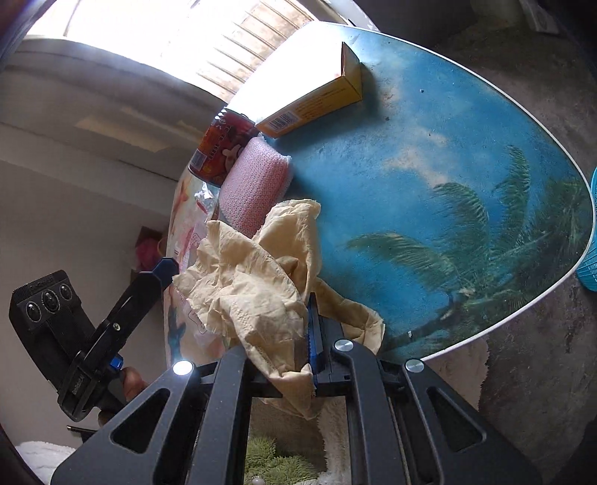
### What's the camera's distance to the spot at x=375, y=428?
Around 4.1 centimeters

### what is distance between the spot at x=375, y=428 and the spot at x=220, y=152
Around 27.5 centimeters

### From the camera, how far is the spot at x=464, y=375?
Around 7.7 centimeters

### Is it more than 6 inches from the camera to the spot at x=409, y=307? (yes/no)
No

